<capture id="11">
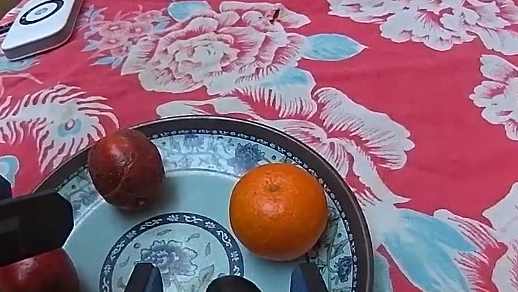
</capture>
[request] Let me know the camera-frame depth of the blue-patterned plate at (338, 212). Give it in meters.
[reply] Around 0.155 m.
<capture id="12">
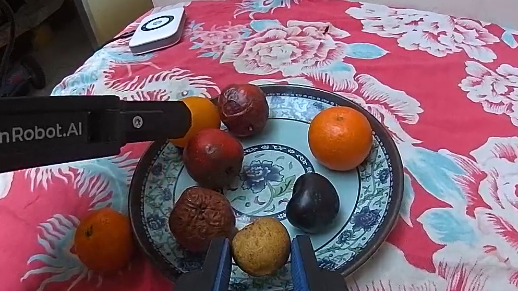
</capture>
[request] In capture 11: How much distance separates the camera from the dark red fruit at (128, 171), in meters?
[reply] Roughly 0.163 m from the viewpoint.
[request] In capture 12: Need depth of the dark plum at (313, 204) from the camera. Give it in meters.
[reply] About 0.139 m from the camera.
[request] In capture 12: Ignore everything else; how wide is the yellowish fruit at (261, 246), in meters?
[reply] 0.024 m
